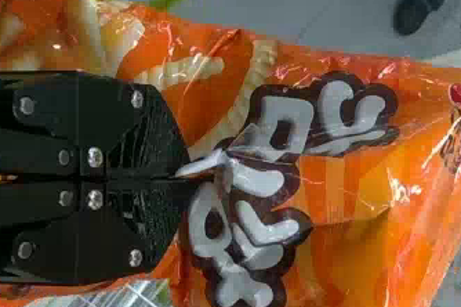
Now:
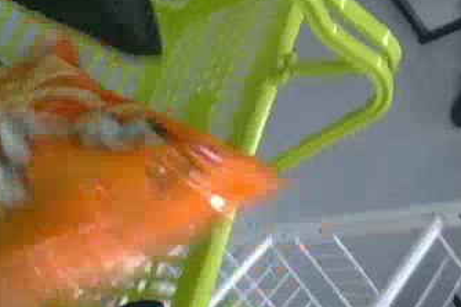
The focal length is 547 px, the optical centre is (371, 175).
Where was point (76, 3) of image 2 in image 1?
moved
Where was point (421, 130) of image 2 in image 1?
[364, 40]
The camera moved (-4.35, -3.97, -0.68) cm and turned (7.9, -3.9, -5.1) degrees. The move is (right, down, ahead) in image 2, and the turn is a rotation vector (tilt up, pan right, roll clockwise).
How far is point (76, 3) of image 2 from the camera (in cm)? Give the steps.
In image 1: it moved, so can't triangulate
Estimated depth ≈ 13.7 cm
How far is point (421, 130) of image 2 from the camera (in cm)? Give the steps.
In image 1: (364, 40)
Lens distortion: small
Without the rotation = (364, 40) rotated by (-7.9, 3.9, 5.1) degrees = (409, 119)
Shift in x = 409 - 421 = -12 px
Pixels from centre = 409 - 371 = 38 px
Depth = (focal length · move right - pixels from centre · move ahead) / shift = (547 · (-4.35) - 38 · (-0.68)) / (-12) = (-2379.45 - (-25.84)) / (-12) = -2353.61 / (-12) = 196.1 cm
